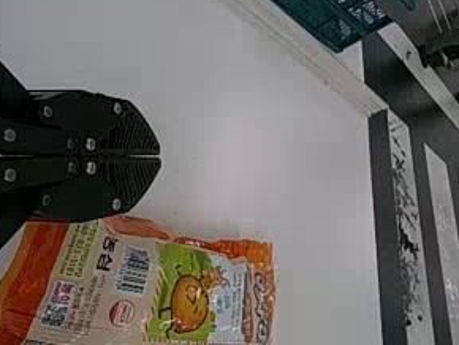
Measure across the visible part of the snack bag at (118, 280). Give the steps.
True size ≈ 21.5 cm
Edges: (2, 280), (274, 280)
Size in the image = 274 - 2 = 272 px
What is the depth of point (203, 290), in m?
0.252
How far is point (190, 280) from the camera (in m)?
0.246
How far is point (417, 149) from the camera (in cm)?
306.9
